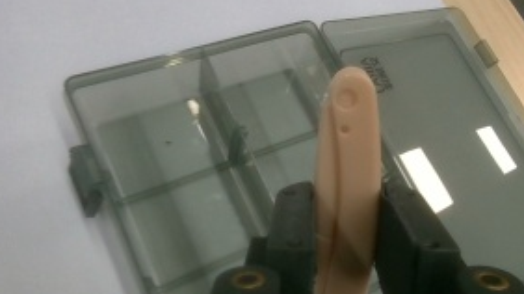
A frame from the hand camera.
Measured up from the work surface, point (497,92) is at 21 millimetres.
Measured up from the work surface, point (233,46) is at 43 millimetres.
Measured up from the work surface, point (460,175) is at 15 millimetres.
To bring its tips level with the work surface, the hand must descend 118 millimetres.
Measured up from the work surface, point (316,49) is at 37 millimetres.
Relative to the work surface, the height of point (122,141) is 0 millimetres.
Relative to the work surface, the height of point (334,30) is 32 millimetres.
